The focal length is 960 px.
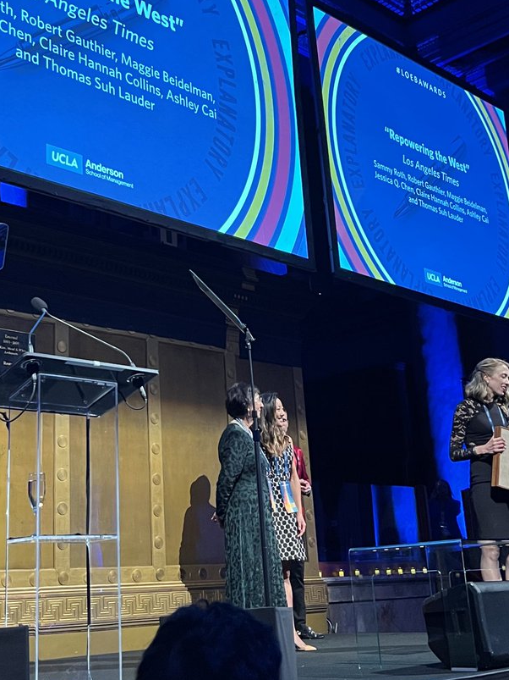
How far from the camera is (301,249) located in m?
5.26

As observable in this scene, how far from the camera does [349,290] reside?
7991 mm

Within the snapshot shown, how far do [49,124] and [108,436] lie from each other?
1.53m

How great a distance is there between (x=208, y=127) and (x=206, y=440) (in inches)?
86.2

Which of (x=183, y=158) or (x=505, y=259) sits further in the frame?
(x=505, y=259)

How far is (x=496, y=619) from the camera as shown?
133 inches

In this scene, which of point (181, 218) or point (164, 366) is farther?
point (164, 366)

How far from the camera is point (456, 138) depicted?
675cm

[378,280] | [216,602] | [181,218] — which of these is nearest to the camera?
[216,602]

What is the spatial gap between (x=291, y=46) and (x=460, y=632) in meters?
3.54

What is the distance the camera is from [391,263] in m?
5.78

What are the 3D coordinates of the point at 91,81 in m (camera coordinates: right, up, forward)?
(-0.74, 1.18, 4.28)

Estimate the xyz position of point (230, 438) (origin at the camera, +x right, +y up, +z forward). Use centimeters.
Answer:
(-11, -45, 447)

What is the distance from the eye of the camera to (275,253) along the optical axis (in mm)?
5060

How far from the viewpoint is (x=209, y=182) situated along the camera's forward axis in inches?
188

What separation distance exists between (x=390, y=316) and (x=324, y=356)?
69cm

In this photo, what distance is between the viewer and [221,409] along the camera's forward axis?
6.33m

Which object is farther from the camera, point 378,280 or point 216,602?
point 378,280

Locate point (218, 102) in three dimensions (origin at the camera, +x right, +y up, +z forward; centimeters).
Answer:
(-19, 124, 495)

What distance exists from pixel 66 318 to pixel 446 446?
12.6 ft

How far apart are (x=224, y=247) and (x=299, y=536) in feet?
5.09

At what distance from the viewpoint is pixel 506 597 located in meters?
3.50

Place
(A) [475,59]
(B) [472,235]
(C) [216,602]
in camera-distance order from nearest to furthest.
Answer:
(C) [216,602] → (B) [472,235] → (A) [475,59]
